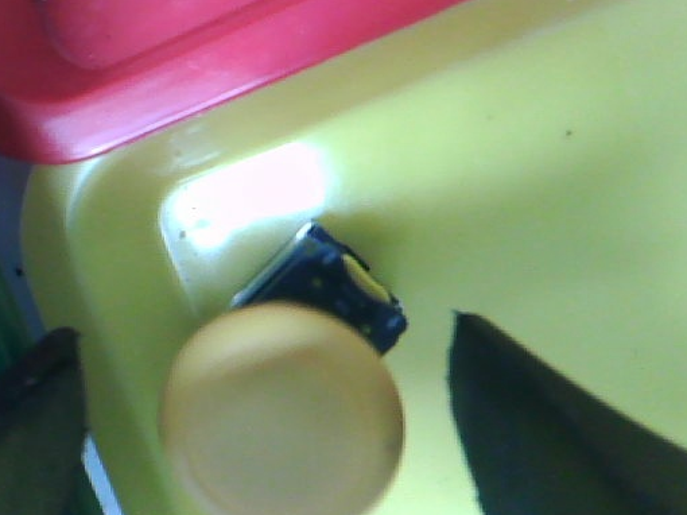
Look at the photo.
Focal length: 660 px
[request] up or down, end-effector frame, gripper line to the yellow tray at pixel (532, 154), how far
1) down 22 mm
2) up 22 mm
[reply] 2
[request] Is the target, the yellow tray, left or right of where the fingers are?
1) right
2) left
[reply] 1
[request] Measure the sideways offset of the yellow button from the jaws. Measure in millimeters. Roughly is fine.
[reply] right 2 mm
